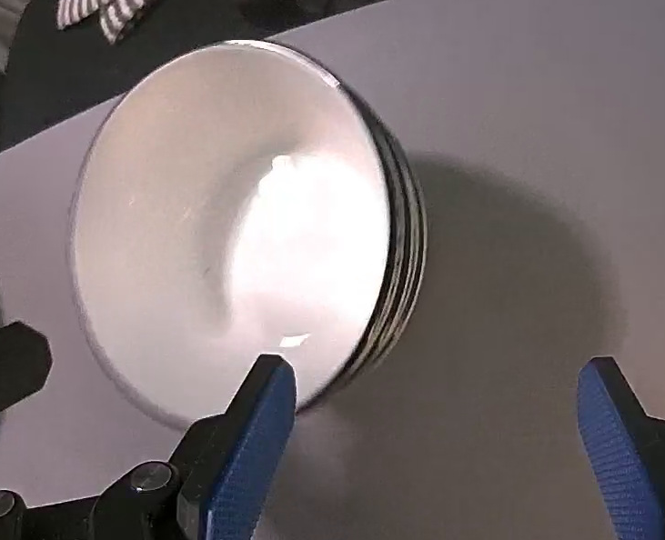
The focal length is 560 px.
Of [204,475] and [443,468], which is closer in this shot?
[204,475]

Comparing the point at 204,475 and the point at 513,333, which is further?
the point at 513,333

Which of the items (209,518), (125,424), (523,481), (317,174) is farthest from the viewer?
(125,424)

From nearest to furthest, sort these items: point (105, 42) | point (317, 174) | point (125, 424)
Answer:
1. point (317, 174)
2. point (125, 424)
3. point (105, 42)

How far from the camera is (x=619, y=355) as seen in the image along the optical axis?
196 mm

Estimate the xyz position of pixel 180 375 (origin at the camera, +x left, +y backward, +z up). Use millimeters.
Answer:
(52, -182, -35)

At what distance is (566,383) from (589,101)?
115 millimetres

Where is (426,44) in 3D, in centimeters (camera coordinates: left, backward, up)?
(-3.9, -22.8, 9.9)

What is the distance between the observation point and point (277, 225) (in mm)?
196

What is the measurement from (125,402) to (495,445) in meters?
0.187

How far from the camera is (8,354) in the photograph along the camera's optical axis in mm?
121

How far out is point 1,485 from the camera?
0.319 metres

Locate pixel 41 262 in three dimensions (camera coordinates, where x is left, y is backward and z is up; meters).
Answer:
(0.176, -0.304, 0.002)

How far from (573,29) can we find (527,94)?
37 mm

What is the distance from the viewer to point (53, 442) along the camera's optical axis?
0.298 m

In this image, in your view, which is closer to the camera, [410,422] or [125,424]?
[410,422]

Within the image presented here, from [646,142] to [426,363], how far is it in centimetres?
12.8

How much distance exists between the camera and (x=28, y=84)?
25.12 inches

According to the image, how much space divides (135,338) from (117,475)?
14.2 cm

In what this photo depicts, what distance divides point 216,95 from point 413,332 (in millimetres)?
120

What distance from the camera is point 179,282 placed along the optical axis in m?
0.194

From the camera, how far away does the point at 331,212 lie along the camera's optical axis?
18.6 centimetres

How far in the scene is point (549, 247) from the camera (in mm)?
208
